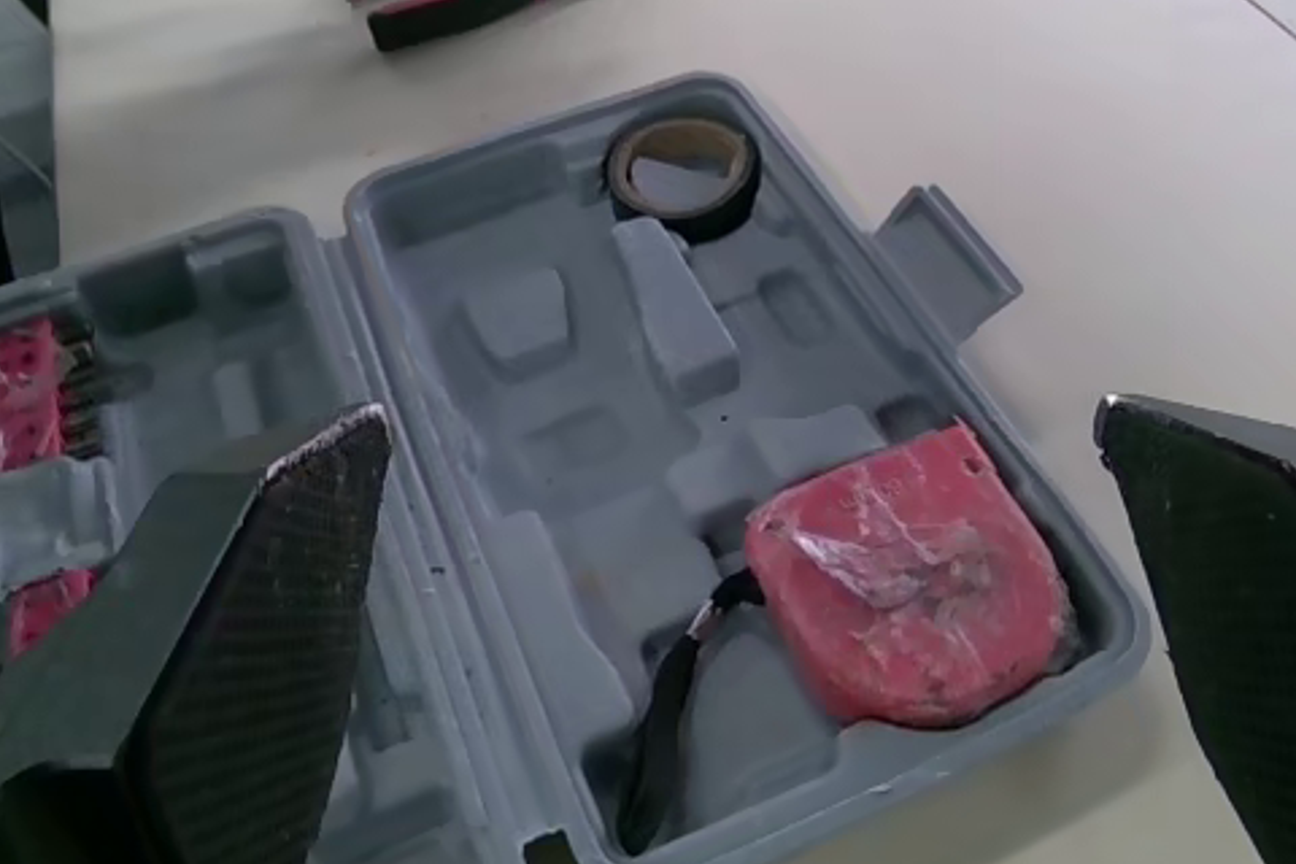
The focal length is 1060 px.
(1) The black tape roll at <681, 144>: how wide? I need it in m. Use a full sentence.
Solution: The breadth of the black tape roll at <681, 144> is about 0.043 metres.
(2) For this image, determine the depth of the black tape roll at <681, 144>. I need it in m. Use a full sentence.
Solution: In this image, the depth of the black tape roll at <681, 144> is roughly 0.308 metres.
